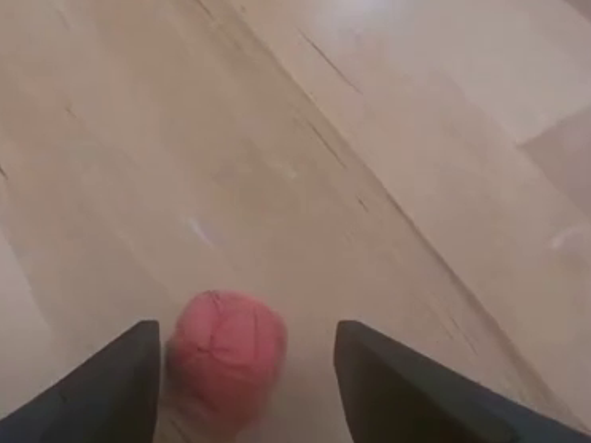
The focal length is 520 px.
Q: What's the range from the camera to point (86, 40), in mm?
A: 149 mm
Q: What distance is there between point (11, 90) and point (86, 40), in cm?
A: 2.8 cm
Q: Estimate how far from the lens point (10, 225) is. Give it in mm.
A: 117 mm
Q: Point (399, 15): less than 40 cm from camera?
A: Yes
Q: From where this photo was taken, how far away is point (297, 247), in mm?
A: 134 mm
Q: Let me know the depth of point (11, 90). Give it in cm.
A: 13.5 cm
